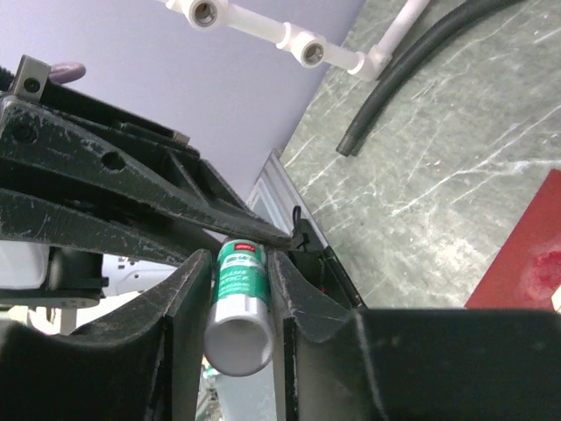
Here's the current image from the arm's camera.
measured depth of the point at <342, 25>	668mm
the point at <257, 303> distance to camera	117mm
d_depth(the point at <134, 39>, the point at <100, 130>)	406mm
